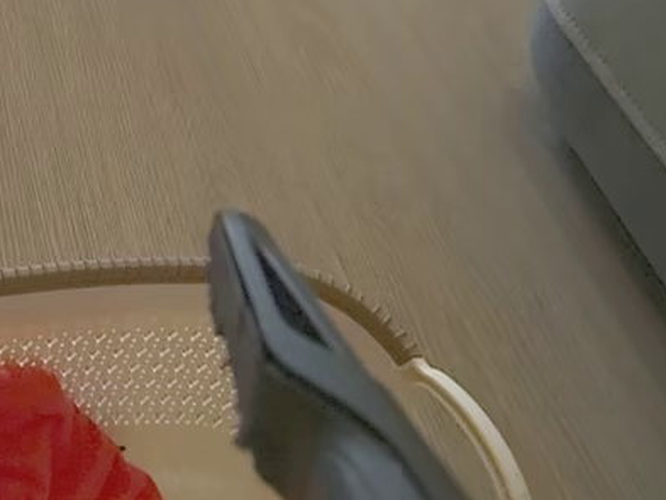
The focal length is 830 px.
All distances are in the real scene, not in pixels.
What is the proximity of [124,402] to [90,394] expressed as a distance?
0.99 inches

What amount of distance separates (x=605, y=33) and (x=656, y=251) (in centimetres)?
15.7

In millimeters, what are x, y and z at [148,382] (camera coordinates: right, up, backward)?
(-95, -71, -442)

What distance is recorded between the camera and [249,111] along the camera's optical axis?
671mm

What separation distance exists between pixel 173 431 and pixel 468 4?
0.553 m

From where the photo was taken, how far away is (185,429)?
0.482 meters

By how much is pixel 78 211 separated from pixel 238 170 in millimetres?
131

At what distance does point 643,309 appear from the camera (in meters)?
0.710

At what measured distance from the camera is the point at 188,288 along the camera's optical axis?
15.18 inches

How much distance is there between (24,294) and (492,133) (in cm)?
50.2

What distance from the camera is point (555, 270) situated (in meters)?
0.697

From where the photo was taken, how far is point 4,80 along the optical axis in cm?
59.0

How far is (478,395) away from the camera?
0.607m

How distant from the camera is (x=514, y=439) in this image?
59.9cm

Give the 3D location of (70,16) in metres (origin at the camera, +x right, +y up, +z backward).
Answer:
(-0.211, 0.193, -0.654)

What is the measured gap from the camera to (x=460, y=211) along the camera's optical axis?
0.697 metres

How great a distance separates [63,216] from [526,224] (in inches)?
14.20

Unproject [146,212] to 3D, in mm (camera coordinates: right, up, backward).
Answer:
(-127, 24, -579)
